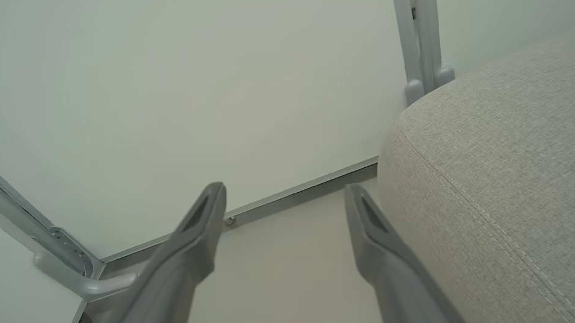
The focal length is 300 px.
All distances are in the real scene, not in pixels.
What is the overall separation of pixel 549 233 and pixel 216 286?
66.8 centimetres

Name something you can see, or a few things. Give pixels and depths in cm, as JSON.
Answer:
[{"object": "grey woven sofa cushion", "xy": [524, 193], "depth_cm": 23.2}]

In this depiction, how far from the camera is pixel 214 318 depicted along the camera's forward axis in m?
0.644

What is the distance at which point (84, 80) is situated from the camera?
57.8cm

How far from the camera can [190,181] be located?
734 mm

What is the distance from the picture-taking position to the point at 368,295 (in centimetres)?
55.8

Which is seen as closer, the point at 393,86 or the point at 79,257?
the point at 393,86

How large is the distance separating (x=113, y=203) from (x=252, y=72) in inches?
19.35

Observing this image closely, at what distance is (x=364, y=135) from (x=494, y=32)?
1.090ft

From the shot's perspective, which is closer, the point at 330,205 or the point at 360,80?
the point at 360,80

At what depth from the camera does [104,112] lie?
0.616 meters

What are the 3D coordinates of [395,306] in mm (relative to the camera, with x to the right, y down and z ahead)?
(25, 34, 69)

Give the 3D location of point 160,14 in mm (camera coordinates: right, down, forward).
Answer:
(-233, -270, 537)

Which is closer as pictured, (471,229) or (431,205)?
(471,229)

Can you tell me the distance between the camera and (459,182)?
281mm

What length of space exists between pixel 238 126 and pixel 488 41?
1.835 ft

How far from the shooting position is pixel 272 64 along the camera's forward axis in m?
0.610

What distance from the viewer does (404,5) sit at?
22.89 inches
